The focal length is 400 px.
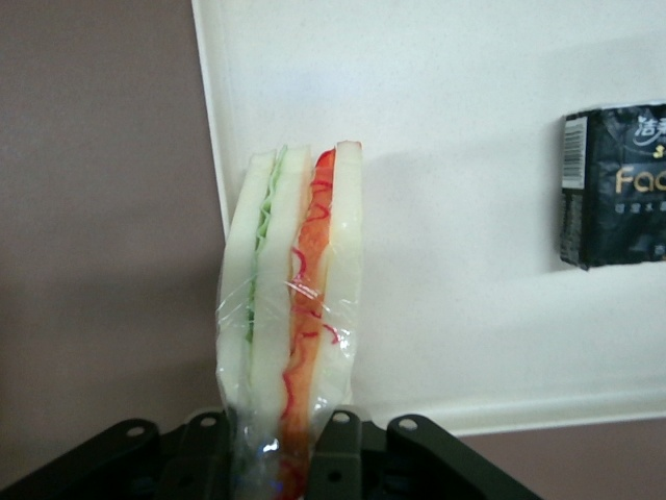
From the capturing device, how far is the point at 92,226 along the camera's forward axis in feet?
0.688

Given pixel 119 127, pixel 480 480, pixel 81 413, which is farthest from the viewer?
pixel 81 413

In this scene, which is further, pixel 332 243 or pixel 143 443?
pixel 332 243

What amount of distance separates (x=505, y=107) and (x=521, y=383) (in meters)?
0.149

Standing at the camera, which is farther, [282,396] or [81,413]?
[81,413]

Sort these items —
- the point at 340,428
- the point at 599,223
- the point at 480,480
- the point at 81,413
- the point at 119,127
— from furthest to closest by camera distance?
the point at 81,413, the point at 119,127, the point at 599,223, the point at 340,428, the point at 480,480

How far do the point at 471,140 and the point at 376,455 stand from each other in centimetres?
15.6

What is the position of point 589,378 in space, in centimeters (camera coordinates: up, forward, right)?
(-7.0, 22.6, 14.3)

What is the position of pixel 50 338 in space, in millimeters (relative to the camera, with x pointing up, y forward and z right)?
(-46, 222, -158)

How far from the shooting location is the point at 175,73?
19.6cm

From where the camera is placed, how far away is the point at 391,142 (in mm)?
200

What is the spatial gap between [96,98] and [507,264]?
0.225 metres

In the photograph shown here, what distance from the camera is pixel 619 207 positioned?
0.177 meters

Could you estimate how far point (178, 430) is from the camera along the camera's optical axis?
0.373 ft

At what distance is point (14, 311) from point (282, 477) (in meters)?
0.198

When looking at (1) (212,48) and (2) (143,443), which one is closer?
(2) (143,443)

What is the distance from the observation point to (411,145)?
0.201 metres

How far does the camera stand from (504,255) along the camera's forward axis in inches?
8.34

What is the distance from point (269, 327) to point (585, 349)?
19.1cm

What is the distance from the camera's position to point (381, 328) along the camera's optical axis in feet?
0.719

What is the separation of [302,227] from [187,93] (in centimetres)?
11.2

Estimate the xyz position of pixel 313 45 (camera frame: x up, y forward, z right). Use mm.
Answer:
(100, 192, -10)

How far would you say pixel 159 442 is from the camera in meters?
0.111
